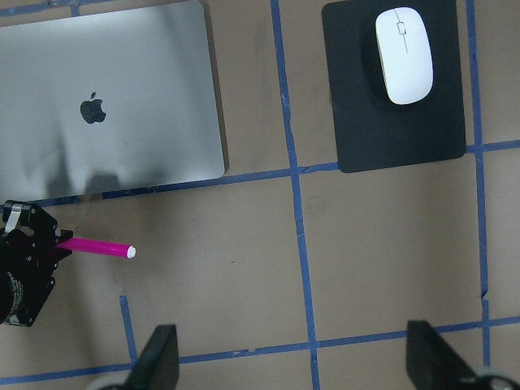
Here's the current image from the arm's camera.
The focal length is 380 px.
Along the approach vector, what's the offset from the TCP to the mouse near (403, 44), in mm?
roughly 308 mm
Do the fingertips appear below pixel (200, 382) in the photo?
no
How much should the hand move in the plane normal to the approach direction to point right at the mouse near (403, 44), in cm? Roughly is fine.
15 cm to the right and 20 cm up
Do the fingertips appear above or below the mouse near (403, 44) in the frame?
below
